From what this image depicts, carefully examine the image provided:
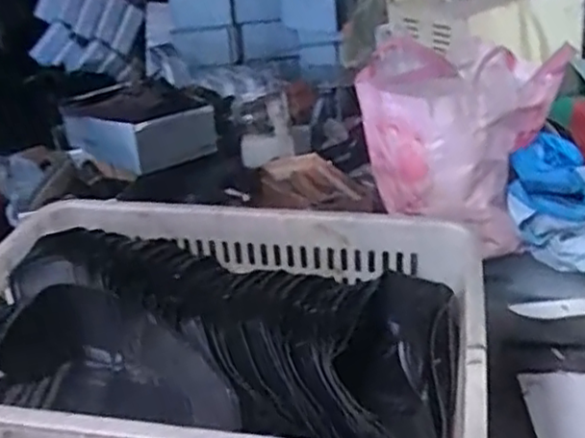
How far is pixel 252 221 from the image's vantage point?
0.810m

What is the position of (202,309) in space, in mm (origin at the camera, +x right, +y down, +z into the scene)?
(-95, 96, 746)

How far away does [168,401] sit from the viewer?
722mm

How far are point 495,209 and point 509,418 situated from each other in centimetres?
28.4

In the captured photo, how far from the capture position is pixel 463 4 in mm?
1319

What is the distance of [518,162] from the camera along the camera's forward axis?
1.003 m

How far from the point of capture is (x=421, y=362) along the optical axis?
64.6 centimetres

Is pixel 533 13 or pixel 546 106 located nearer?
pixel 546 106

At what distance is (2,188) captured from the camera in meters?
2.666

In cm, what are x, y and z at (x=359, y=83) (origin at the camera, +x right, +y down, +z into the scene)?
(9.9, -20.2, 104.1)

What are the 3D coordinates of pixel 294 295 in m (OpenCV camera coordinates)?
(0.003, 0.084, 0.771)

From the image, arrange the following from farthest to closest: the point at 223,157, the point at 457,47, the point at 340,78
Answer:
the point at 340,78 > the point at 223,157 > the point at 457,47

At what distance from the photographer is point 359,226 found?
78.7 cm

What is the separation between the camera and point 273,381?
28.39 inches

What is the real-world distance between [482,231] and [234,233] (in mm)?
390

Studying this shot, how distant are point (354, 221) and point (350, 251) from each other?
0.034m

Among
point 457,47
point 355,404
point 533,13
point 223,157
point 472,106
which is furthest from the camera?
point 223,157

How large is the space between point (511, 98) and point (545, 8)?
0.464m

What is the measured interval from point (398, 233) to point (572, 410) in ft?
1.112

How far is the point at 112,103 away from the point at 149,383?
2.934 feet

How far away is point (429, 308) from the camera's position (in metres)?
0.699

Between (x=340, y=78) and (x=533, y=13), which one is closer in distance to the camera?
(x=533, y=13)

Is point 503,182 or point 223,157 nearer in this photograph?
point 503,182
